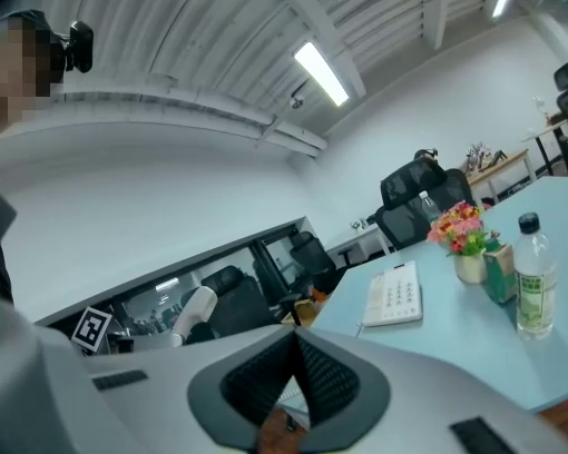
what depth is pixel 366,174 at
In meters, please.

Approximately 2.44 metres.

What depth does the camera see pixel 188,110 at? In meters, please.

Approximately 1.19 metres.

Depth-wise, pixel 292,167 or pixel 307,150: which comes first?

Pixel 307,150.

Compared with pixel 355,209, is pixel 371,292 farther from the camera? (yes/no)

No.

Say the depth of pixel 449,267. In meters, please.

Approximately 0.37 metres.

